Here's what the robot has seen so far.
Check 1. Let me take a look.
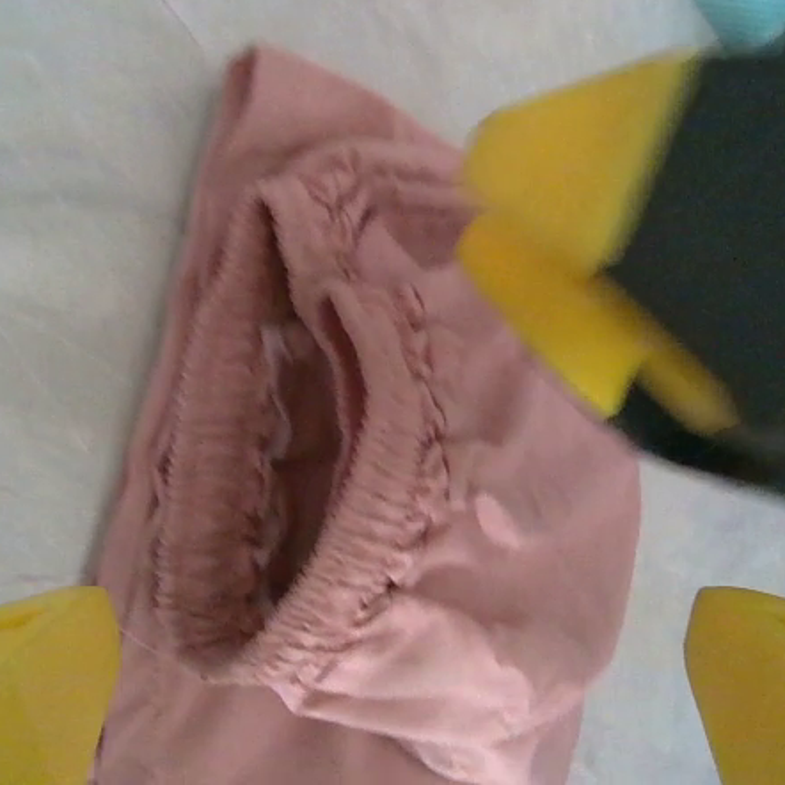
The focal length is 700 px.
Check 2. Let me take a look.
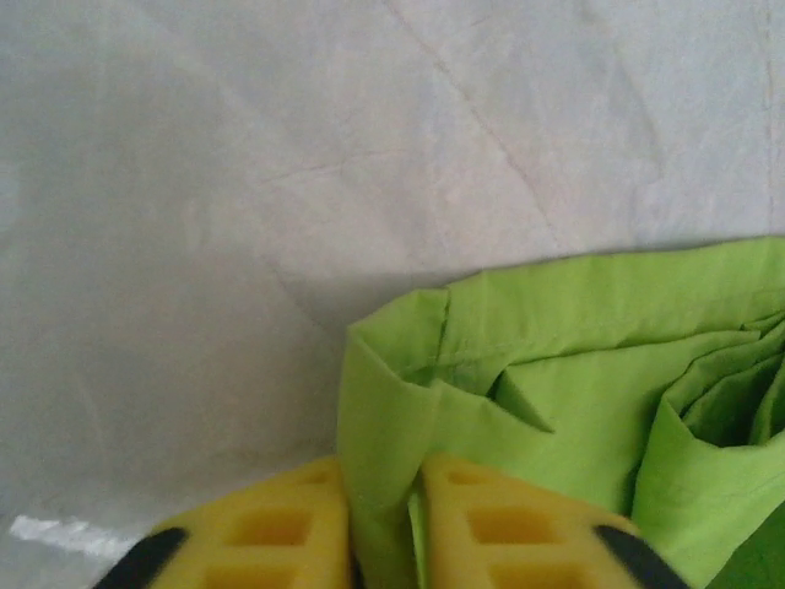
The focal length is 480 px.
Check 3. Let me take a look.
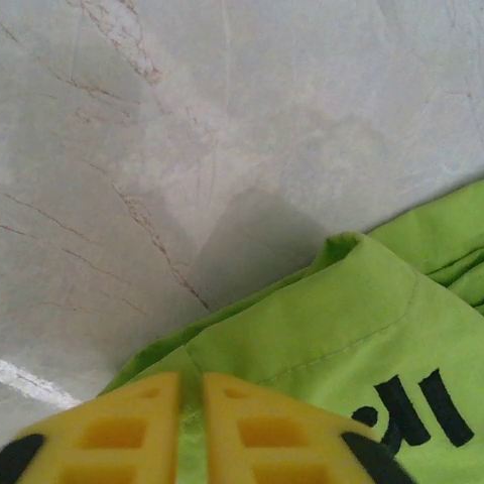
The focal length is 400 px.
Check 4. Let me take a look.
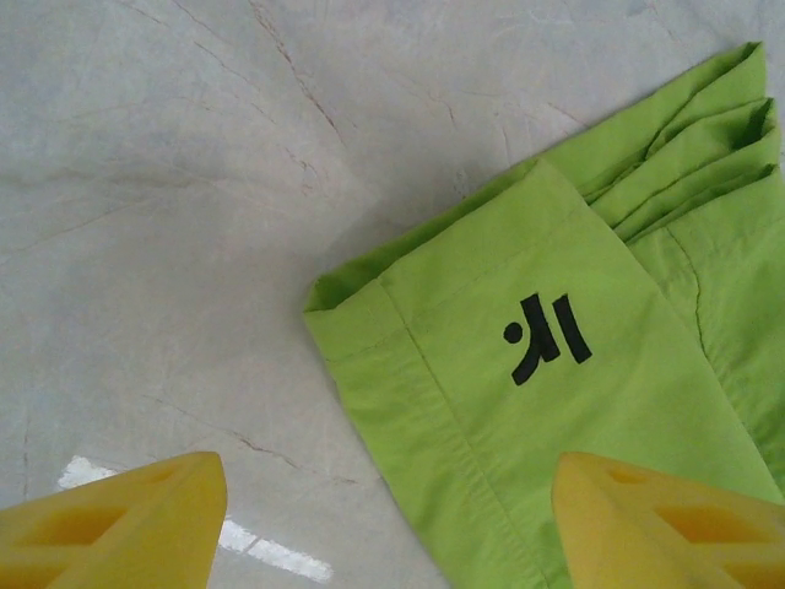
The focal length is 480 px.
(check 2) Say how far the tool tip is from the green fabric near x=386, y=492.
0.018m.
